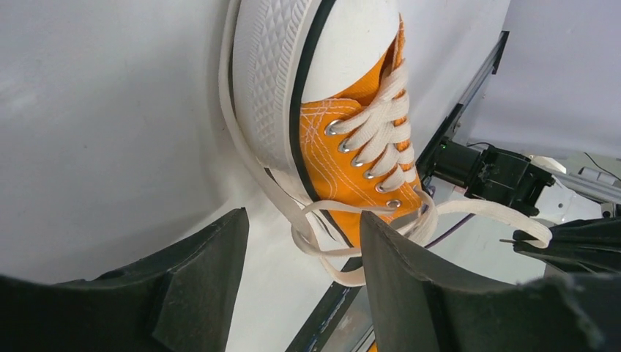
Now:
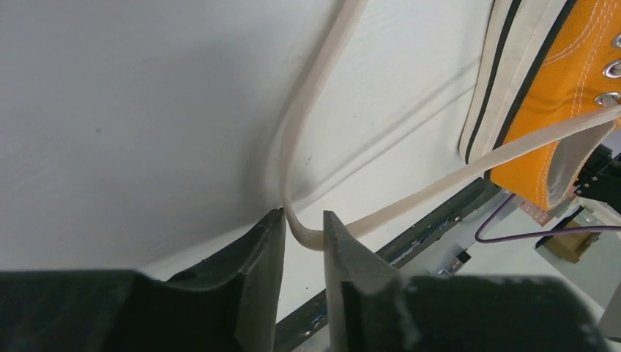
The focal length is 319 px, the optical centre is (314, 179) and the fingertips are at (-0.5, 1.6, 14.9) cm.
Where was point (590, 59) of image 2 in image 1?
[341, 173]
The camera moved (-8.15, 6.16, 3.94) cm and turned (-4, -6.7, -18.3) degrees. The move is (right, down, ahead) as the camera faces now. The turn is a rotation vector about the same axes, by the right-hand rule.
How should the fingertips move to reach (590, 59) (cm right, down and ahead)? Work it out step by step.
In image 1: (341, 173)
Lens distortion: small
Without the rotation = (341, 173) rotated by (4, 6.7, 18.3) degrees = (383, 166)
Shift in x = 383 - 590 = -207 px
Pixels from centre = 383 - 314 = 69 px
Depth = (focal length · move right - pixels from centre · move ahead) / shift = (319 · (-8.15) - 69 · 3.94) / (-207) = (-2599.85 - 271.86) / (-207) = -2871.71 / (-207) = 13.9 cm
Right of the camera ≈ 12.2 cm
Down from the camera ≈ -5.3 cm
Offset = (right, down, depth) - fingertips = (12.2, -5.3, 13.9) - (-0.5, 1.6, 14.9) = (12.7, -6.9, -1.0) cm
Between the fingers? no
